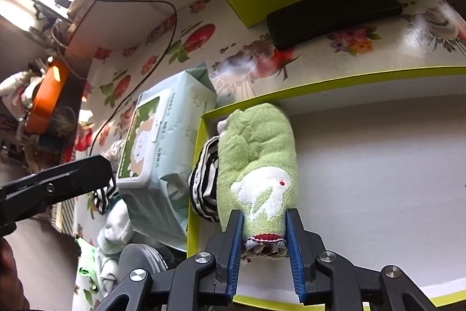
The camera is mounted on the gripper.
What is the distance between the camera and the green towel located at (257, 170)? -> Roughly 0.137 meters
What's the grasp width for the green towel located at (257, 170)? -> Roughly 0.054 meters
